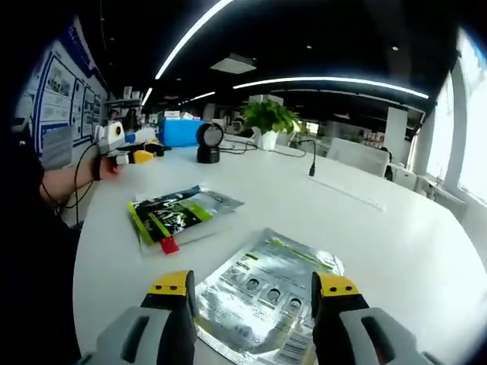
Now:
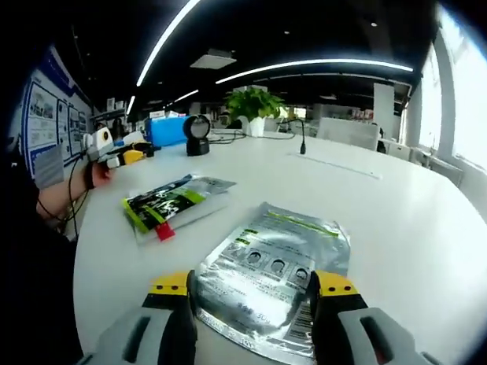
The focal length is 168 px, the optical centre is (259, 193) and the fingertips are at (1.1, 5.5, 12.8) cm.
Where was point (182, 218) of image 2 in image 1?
[188, 234]
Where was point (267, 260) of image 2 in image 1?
[264, 288]
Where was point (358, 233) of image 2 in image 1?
[354, 264]
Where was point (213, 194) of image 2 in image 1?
[220, 213]
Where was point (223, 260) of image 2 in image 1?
[222, 283]
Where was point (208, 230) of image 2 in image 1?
[212, 249]
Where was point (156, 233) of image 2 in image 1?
[161, 246]
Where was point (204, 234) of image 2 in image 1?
[207, 254]
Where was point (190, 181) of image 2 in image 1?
[197, 193]
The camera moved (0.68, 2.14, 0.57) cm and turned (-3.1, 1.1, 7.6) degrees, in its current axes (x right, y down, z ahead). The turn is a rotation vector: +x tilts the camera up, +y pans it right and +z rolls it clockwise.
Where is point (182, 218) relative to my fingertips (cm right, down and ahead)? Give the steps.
Same point in image 1: (188, 234)
Lens distortion: too large to triangulate
Depth ≈ 18.0 cm
Right of the camera ≈ -9.0 cm
Down from the camera ≈ 2.9 cm
Offset = (right, down, depth) - fingertips = (-9.0, 2.9, 18.0) - (1.1, 5.5, 12.8) = (-10.1, -2.6, 5.2) cm
Would the fingertips close on that exact spot? no
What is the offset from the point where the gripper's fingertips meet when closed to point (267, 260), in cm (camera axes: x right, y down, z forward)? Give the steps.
Same point in image 1: (264, 288)
Lens distortion: too large to triangulate
Depth ≈ 13.6 cm
Right of the camera ≈ 0.6 cm
Down from the camera ≈ 5.8 cm
Offset = (right, down, depth) - fingertips = (0.6, 5.8, 13.6) - (1.1, 5.5, 12.8) = (-0.5, 0.3, 0.8) cm
Would the fingertips close on that exact spot? maybe
